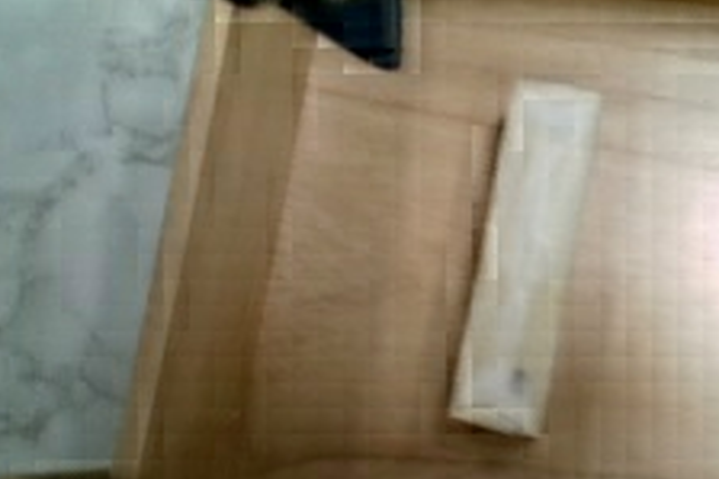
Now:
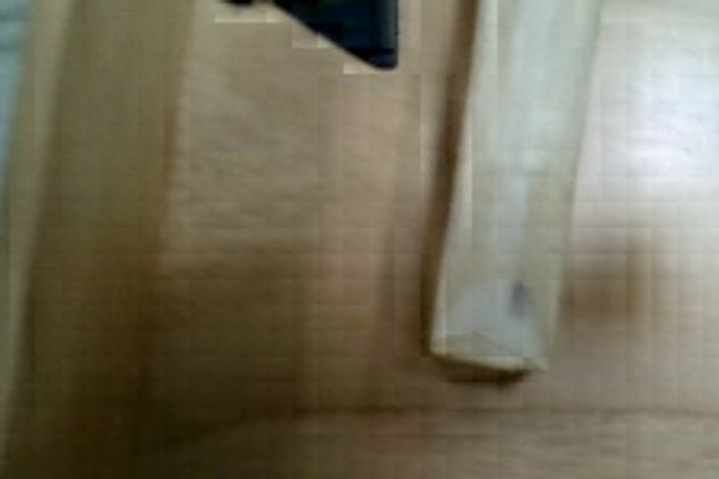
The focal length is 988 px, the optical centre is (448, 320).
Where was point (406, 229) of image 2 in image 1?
[445, 321]
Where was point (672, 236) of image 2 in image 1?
[654, 339]
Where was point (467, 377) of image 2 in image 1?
[482, 439]
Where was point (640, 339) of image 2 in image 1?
[623, 418]
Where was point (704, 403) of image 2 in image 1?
[671, 473]
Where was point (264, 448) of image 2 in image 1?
out of view
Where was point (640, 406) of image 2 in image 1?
[619, 472]
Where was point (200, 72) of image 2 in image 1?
[301, 194]
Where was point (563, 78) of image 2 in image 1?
[565, 217]
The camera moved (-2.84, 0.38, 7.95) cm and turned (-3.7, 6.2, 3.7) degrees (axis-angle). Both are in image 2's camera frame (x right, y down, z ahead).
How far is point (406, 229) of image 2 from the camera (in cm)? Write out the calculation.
Same point in image 1: (445, 321)
Lens distortion: small
With the camera's turn undone = (445, 321) rotated by (3.7, -6.2, -3.7) degrees = (336, 261)
Shift in x = 336 − 406 = -70 px
Pixels from centre = 336 − 448 = -112 px
Depth = (focal length × move right − pixels from centre × move ahead) / shift = (988 × (-2.84) − (-112) × 7.95) / (-70) = (-2805.92 − (-890.4)) / (-70) = -1915.52 / (-70) = 27.4 cm
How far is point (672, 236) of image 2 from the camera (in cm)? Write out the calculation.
Same point in image 1: (654, 339)
Lens distortion: small
With the camera's turn undone = (654, 339) rotated by (3.7, -6.2, -3.7) degrees = (543, 266)
Shift in x = 543 − 672 = -129 px
Pixels from centre = 543 − 448 = 95 px
Depth = (focal length × move right − pixels from centre × move ahead) / shift = (988 × (-2.84) − 95 × 7.95) / (-129) = (-2805.92 − 755.25) / (-129) = -3561.17 / (-129) = 27.6 cm
